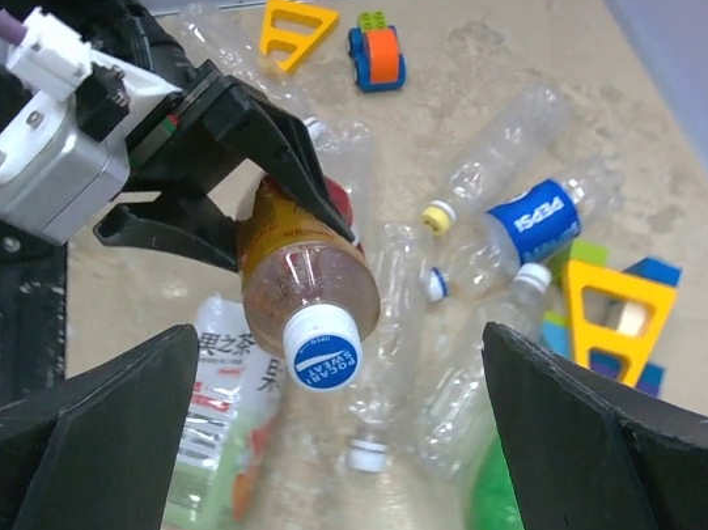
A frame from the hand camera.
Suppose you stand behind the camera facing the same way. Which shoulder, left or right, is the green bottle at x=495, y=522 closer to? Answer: right
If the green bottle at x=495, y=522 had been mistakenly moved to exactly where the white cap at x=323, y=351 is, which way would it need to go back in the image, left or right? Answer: right
